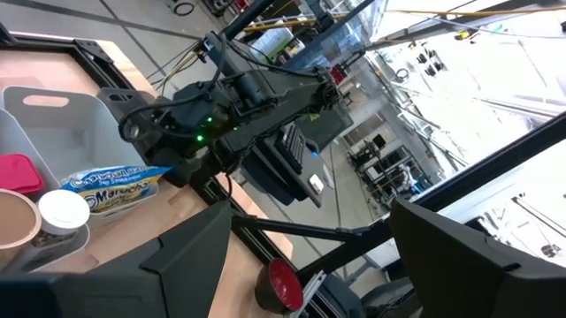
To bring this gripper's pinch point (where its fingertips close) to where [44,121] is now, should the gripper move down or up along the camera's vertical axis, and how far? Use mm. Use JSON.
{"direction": "up", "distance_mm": 80}

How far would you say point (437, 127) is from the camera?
160.45 inches

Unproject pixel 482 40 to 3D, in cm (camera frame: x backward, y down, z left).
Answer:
(-359.6, -154.4, -249.8)

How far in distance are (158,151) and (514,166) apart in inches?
25.71

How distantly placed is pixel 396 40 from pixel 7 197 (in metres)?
4.194

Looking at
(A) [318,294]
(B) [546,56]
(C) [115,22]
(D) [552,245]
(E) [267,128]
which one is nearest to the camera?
(E) [267,128]

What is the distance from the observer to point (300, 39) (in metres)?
1.214

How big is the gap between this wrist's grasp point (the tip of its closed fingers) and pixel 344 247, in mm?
598

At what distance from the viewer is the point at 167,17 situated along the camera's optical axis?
12.149 feet

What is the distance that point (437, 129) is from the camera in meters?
4.090

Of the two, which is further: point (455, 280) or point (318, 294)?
point (318, 294)

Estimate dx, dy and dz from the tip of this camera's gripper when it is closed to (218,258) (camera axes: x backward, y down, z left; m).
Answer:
(0.016, 0.012, 0.032)

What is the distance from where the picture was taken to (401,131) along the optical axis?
13.927ft

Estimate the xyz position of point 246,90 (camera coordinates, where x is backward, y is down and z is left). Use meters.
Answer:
(-0.450, -0.112, 0.061)

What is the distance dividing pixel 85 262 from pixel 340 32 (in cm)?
94.8

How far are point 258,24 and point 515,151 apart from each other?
1009 mm

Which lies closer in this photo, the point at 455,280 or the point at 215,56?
the point at 455,280

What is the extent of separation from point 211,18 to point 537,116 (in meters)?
5.114

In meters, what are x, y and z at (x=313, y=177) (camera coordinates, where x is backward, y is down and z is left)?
(-1.271, 0.068, -0.124)

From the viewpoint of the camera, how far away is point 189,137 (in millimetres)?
432

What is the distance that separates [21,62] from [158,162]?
12.05 inches

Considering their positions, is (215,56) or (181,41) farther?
(181,41)

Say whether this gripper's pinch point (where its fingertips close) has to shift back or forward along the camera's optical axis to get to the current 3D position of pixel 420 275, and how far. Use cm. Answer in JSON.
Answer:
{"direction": "back", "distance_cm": 2.3}

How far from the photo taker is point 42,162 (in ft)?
1.040

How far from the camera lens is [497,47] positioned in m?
3.461

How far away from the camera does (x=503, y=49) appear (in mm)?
3408

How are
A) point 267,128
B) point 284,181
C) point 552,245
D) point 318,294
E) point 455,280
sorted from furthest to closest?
point 552,245 → point 284,181 → point 318,294 → point 267,128 → point 455,280
